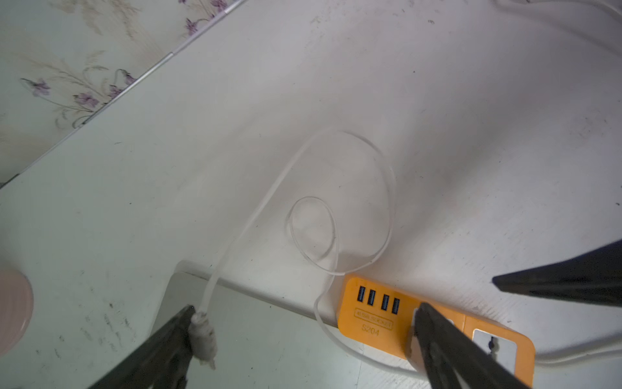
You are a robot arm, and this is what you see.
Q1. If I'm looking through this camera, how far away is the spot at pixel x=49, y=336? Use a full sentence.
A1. The distance from the camera to the spot at pixel x=49, y=336 is 10.2 inches.

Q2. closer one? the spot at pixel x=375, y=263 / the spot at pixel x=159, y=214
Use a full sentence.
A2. Looking at the spot at pixel x=375, y=263 and the spot at pixel x=159, y=214, what sits nearer the lens is the spot at pixel x=375, y=263.

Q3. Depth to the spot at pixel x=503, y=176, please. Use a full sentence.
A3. The camera sees the spot at pixel x=503, y=176 at a depth of 9.4 inches.

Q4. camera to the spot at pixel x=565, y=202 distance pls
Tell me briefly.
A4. The spot at pixel x=565, y=202 sits 9.0 inches from the camera.

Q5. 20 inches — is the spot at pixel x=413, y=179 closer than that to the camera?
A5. Yes

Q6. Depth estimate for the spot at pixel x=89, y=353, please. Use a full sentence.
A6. The image puts the spot at pixel x=89, y=353 at a depth of 9.8 inches.

